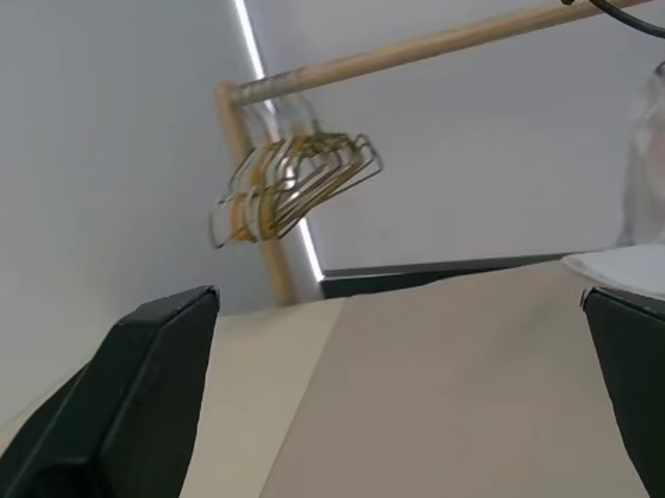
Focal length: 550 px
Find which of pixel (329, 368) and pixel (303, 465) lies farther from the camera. Pixel (329, 368).
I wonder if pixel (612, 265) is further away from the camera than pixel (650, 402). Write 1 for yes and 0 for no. 1
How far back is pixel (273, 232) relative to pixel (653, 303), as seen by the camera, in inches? 23.4 inches.
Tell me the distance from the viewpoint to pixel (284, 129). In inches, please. 30.3 inches.
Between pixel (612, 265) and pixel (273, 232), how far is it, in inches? 15.9 inches.
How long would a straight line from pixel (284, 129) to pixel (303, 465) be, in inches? 18.7 inches.
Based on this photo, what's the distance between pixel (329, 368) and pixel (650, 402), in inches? 20.6 inches.
